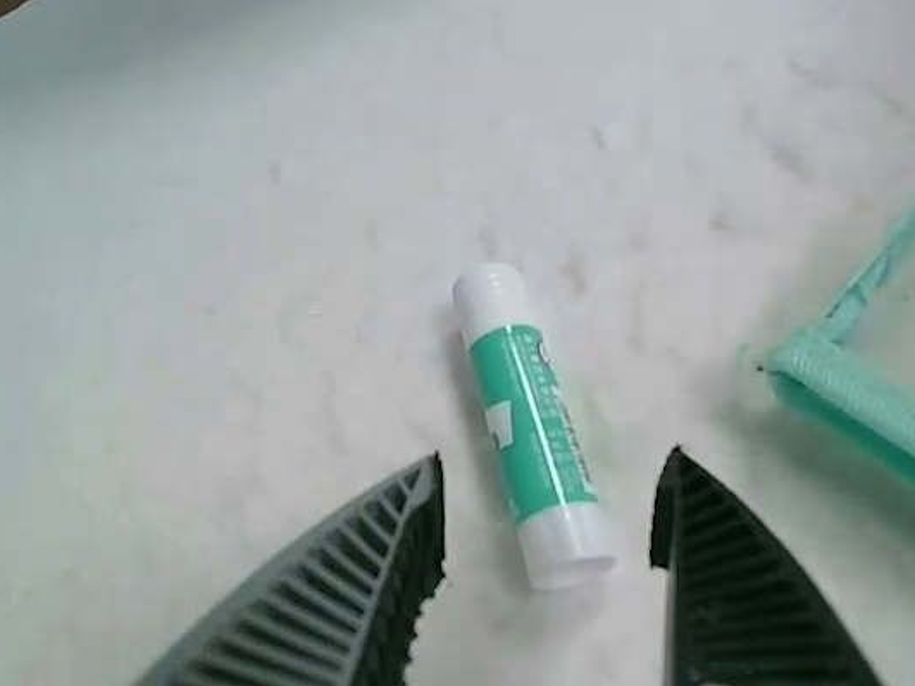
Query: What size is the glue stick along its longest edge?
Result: I make the glue stick about 8.9 centimeters.
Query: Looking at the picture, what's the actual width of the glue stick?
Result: Somewhere near 2.1 centimeters.
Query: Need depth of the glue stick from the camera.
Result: Somewhere near 19.1 centimeters.
